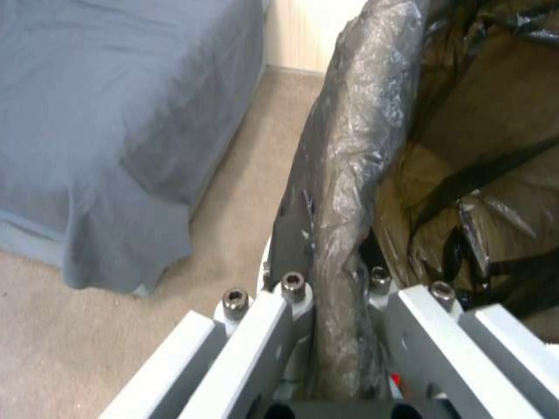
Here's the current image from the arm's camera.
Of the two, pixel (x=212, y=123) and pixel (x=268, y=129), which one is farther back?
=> pixel (x=268, y=129)
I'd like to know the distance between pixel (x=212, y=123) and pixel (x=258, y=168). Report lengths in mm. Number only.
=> 208
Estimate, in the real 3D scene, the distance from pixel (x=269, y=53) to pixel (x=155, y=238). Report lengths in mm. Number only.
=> 764
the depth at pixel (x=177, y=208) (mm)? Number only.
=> 480
